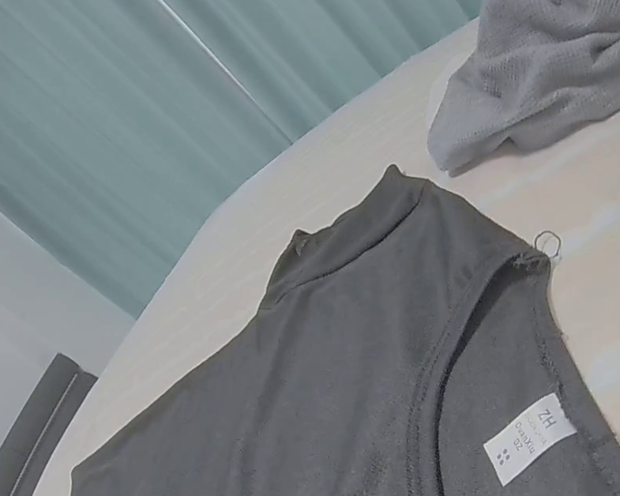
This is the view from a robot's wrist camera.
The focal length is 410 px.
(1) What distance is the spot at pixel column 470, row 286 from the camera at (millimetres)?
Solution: 185
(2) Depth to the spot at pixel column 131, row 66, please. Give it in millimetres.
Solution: 1707
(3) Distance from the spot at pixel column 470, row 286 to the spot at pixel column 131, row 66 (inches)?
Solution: 75.0
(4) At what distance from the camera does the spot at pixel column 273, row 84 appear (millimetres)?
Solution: 1585
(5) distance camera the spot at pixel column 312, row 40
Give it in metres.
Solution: 1.457
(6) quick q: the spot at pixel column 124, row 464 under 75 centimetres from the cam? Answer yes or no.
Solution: yes
